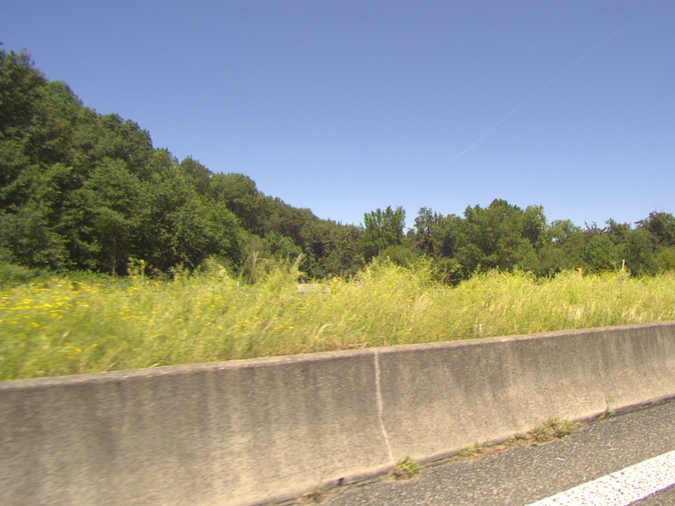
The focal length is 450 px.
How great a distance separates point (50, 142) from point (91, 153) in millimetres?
9265

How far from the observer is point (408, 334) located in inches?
149

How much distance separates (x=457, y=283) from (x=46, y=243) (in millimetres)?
34048

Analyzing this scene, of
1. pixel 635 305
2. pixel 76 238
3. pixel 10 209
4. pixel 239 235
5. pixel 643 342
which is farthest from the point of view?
pixel 239 235

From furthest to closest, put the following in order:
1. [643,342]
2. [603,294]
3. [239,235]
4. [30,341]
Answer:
[239,235] → [603,294] → [643,342] → [30,341]

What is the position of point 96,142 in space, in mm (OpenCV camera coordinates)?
(-26752, -11806, 53628)

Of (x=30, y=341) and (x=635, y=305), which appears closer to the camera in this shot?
(x=30, y=341)

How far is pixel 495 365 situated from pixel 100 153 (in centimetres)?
5885

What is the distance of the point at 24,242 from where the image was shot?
32403 mm

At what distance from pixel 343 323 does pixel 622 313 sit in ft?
13.9

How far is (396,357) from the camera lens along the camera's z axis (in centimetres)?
339

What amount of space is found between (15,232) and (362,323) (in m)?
36.0

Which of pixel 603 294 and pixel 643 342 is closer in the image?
pixel 643 342

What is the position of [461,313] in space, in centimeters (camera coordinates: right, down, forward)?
(119, 55, 422)

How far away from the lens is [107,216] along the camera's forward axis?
144 feet

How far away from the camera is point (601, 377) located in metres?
4.45

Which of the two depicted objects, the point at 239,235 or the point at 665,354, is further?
the point at 239,235

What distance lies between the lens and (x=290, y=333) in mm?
3551

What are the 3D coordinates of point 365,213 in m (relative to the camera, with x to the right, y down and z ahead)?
(4.32, -5.76, 68.54)

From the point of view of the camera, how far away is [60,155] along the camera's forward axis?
4632cm

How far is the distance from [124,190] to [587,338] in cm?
4741

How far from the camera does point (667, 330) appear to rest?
5196 mm

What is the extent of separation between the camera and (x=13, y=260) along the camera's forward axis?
32294mm
